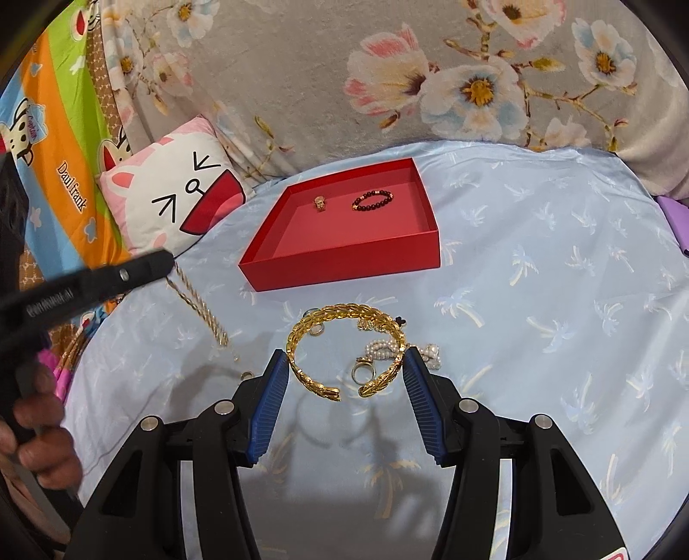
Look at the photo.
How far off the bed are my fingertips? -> 8.7cm.
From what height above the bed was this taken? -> 19.8cm.
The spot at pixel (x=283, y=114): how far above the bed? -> 18.5cm.
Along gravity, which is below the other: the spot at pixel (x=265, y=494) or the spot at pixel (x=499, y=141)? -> The spot at pixel (x=265, y=494).
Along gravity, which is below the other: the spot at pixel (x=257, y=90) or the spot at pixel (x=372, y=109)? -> The spot at pixel (x=372, y=109).
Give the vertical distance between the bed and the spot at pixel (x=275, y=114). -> 19.2cm.
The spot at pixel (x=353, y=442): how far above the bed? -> 0.0cm.
